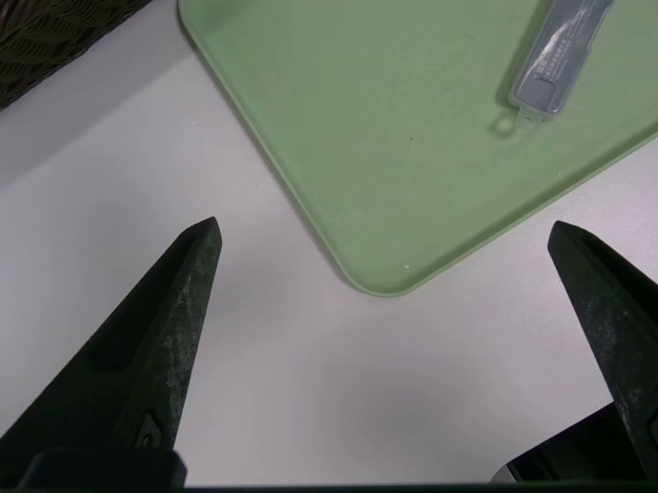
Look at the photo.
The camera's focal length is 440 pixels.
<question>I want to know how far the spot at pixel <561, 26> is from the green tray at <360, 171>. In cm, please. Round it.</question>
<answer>About 16 centimetres</answer>
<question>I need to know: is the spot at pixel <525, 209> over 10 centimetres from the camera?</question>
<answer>Yes</answer>
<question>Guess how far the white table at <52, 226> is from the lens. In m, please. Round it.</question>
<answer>About 0.34 metres</answer>
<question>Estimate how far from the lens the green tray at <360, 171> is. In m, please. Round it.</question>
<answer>About 0.31 metres</answer>
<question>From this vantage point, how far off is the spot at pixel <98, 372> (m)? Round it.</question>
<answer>About 0.07 metres</answer>
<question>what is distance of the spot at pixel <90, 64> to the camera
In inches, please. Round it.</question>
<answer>About 13 inches</answer>
